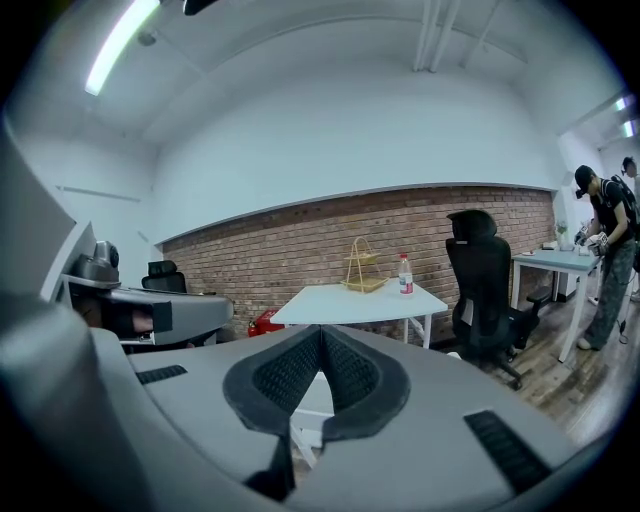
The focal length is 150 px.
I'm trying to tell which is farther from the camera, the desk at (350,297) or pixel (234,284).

pixel (234,284)

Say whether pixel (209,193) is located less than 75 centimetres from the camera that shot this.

no

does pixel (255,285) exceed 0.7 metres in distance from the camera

yes

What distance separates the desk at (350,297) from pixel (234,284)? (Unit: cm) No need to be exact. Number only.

119

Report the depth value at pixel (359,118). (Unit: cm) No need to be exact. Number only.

93

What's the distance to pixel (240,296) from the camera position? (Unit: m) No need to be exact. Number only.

1.39

